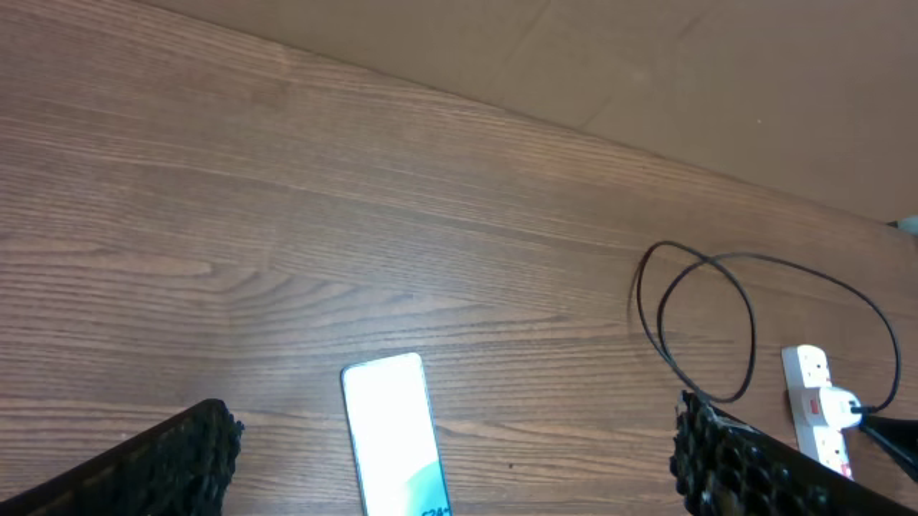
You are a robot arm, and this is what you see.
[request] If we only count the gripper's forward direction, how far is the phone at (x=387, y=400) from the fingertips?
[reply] 25.7 cm or so.
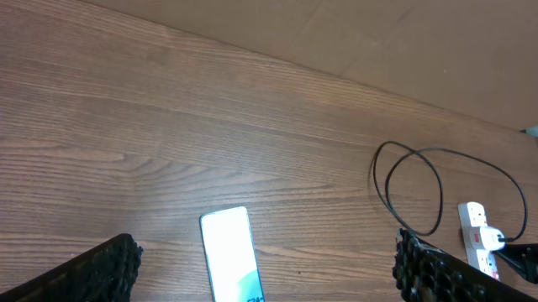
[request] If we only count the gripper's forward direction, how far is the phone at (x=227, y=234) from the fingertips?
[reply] 25.7 cm or so.
